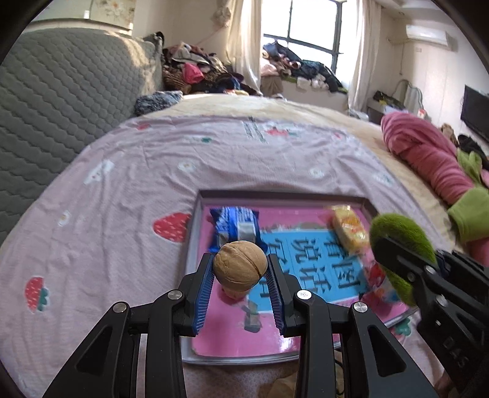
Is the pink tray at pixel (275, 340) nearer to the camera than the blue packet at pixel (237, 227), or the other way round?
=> the pink tray
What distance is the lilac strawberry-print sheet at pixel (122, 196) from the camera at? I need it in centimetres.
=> 29.0 centimetres
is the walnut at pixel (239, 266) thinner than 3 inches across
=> yes
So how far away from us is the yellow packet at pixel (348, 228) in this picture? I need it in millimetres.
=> 244 millimetres
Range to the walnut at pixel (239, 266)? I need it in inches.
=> 4.1 inches
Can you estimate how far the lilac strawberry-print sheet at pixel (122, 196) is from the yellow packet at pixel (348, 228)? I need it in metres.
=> 0.376 metres
